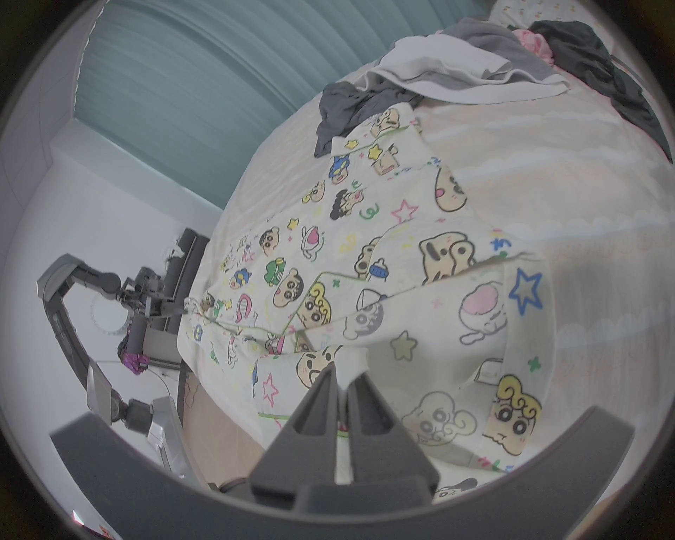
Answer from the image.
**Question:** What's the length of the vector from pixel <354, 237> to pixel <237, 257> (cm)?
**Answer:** 32.6 centimeters

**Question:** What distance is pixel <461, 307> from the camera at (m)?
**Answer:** 0.109 meters

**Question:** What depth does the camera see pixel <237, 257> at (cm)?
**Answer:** 39.6 centimeters

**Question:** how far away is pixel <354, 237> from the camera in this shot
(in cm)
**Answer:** 19.4 centimeters

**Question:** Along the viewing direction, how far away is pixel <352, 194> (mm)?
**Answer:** 219 millimeters

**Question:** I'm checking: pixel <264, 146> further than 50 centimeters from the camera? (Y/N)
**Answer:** Y

